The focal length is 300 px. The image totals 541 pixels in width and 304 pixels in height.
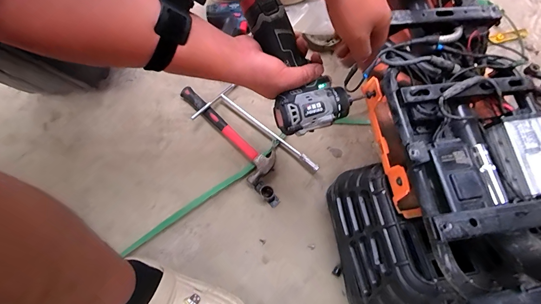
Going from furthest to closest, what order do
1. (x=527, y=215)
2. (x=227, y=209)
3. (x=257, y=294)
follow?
(x=227, y=209) > (x=257, y=294) > (x=527, y=215)

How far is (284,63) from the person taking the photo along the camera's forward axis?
1.320ft

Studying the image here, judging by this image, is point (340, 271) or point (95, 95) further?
point (95, 95)

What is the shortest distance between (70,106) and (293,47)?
0.625 metres

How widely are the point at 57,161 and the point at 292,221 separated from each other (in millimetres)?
545

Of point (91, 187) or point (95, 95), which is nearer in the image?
point (91, 187)

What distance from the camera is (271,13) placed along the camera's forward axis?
39.6 cm

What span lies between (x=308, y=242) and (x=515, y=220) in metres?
0.360

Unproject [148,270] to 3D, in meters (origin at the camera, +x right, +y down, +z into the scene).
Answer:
(-0.222, 0.215, 0.535)

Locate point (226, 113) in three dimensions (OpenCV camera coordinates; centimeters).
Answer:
(-10.6, -9.4, 71.5)

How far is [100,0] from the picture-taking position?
0.943ft

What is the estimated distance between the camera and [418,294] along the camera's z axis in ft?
1.287

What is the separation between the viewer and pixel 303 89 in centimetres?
42.1

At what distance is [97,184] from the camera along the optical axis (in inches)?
25.47

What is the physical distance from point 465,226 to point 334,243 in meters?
0.314

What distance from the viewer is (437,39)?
44.8 cm

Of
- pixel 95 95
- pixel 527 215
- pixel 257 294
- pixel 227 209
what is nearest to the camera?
pixel 527 215

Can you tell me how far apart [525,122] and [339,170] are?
35.3 centimetres

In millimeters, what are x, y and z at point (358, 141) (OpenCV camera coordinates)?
(212, -25, 713)

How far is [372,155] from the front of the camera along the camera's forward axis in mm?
706

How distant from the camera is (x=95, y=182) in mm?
648

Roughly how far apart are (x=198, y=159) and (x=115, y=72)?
0.331 meters

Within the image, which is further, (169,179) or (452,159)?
(169,179)
